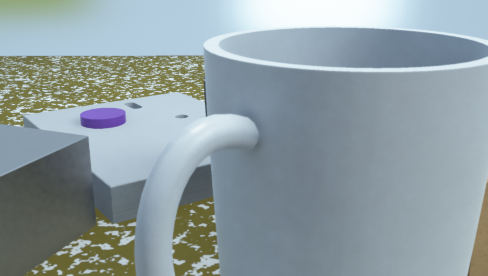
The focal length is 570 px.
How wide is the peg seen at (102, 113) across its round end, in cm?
3.1 cm.
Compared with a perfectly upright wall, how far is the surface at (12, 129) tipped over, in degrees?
90 deg.
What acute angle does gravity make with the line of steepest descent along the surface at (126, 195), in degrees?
0 deg.
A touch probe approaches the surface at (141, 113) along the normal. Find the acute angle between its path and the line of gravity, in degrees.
0 deg.
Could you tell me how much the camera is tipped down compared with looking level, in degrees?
18 deg.
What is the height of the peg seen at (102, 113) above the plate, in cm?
0.7 cm.
